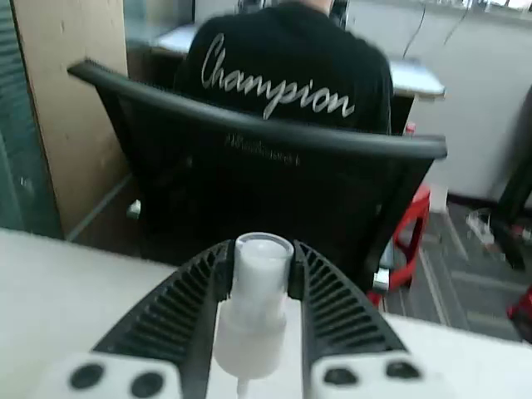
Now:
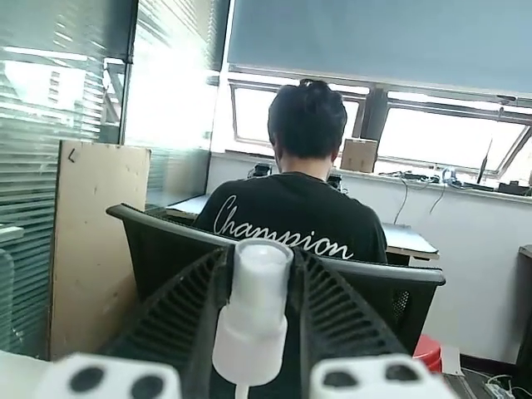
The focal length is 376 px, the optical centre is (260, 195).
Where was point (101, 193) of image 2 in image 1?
[70, 32]
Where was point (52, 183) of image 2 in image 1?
[14, 24]
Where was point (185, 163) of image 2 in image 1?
out of view
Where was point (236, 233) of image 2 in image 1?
[227, 86]
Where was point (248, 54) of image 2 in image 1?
out of view
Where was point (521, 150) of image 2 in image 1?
out of view
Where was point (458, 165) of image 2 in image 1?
out of view
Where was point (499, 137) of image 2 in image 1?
out of view
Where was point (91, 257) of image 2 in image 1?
[75, 107]
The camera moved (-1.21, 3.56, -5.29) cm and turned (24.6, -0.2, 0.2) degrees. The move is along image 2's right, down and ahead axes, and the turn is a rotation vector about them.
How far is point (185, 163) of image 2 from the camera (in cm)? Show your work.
In image 1: out of view, so can't triangulate
Depth by eye ~ 176.8 cm
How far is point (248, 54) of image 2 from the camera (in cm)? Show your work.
In image 1: out of view, so can't triangulate
Depth by eye ~ 215.6 cm
